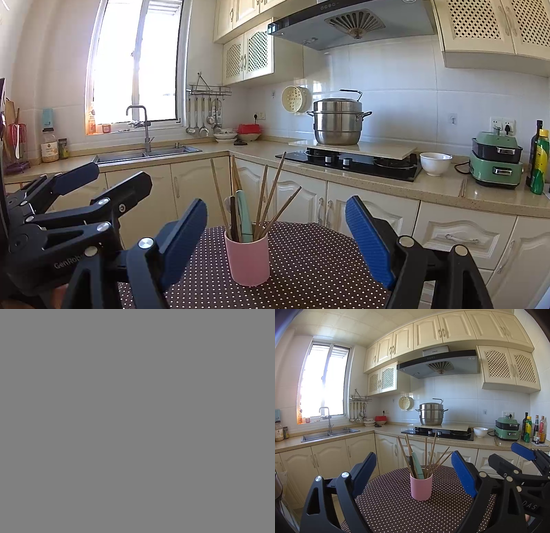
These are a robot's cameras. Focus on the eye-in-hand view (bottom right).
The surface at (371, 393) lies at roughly 69.1 inches from the camera.
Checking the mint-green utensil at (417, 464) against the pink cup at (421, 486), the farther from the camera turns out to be the mint-green utensil.
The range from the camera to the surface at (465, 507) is 10.2 inches.
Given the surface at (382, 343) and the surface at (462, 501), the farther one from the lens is the surface at (382, 343).
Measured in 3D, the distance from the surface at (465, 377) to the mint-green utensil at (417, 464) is 51.6 inches.
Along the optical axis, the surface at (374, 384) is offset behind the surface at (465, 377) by 19.8 inches.
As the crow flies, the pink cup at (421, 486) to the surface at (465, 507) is 7.5 inches.
